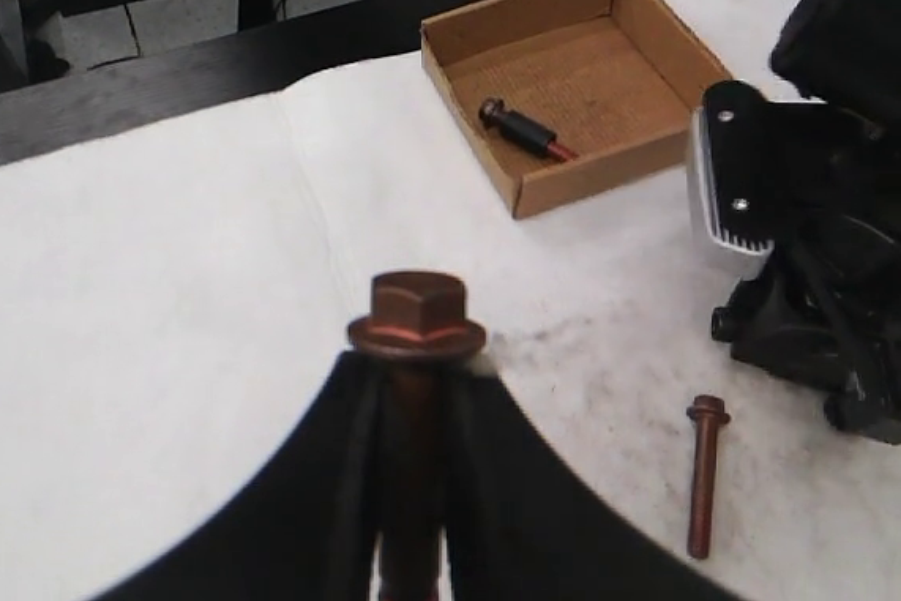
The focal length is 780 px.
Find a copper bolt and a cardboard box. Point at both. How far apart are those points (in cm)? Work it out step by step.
Copper bolt: at (415, 319), depth ≈ 10.8 cm
Cardboard box: at (633, 13), depth ≈ 56.2 cm
Difference across the image ≈ 22.1 cm
Depth difference = 56.2 - 10.8 = 45.4 cm
Straight-line distance = sqrt(difference across the image^2 + depth difference^2) = sqrt(22.1^2 + 45.4^2) = 50.5 cm
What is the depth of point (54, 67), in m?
1.62
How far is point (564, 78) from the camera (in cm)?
55.1
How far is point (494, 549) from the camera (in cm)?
7.1
